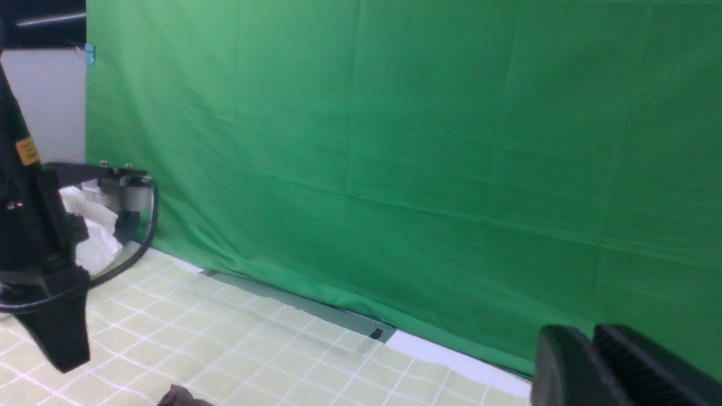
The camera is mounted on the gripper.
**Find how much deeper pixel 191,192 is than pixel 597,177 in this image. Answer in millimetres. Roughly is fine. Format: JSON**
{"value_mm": 278}

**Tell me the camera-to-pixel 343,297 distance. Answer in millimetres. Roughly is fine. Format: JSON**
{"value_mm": 787}

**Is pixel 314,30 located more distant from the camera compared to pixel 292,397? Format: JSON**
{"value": true}

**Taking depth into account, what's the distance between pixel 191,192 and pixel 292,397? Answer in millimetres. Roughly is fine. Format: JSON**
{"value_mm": 409}

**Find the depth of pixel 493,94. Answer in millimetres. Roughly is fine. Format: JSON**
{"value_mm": 645}

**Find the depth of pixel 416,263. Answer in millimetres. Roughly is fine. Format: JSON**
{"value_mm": 734}

